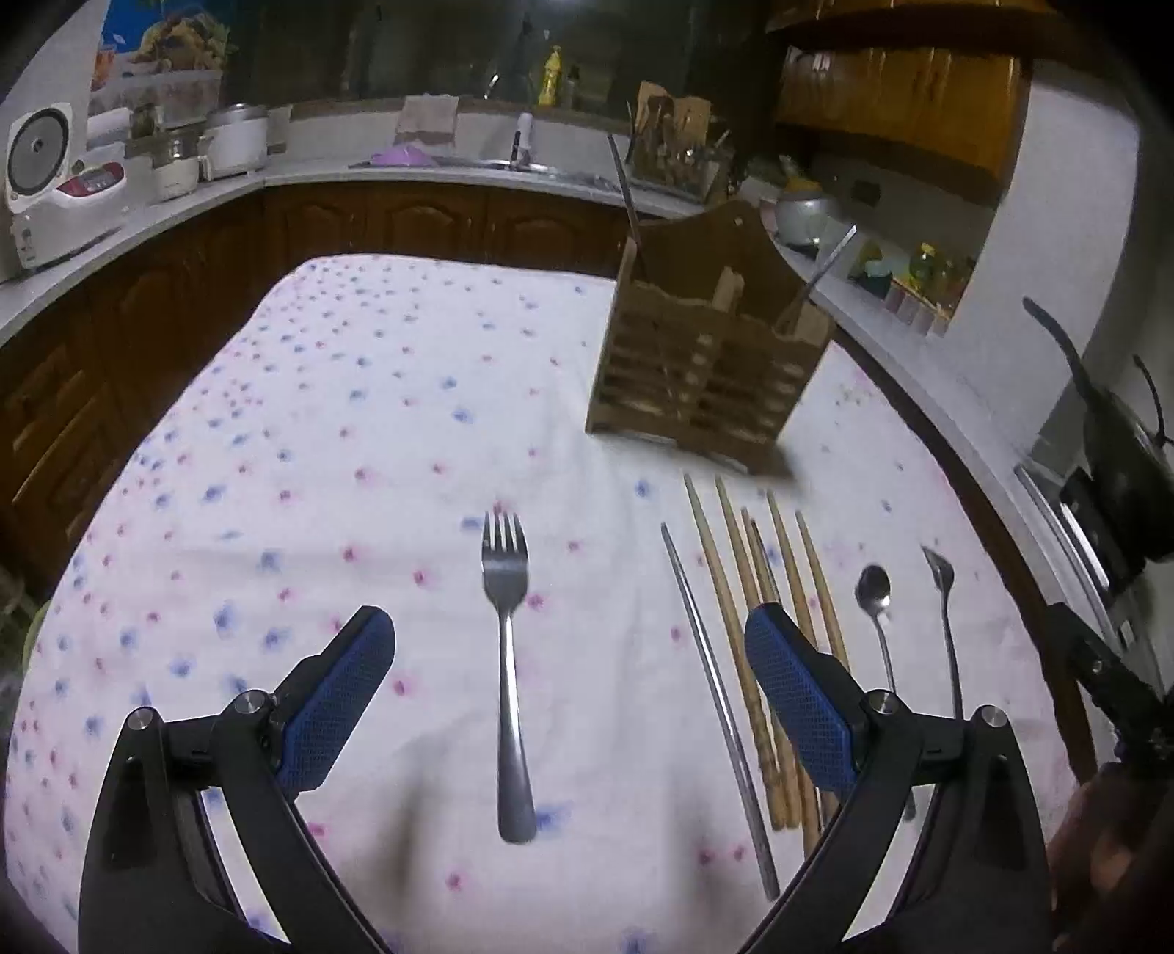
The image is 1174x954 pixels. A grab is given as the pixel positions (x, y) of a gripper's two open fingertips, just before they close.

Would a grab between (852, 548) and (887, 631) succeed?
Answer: Yes

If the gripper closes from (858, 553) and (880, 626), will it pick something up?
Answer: Yes

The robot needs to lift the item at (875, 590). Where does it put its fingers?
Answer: [[850, 562], [891, 613]]

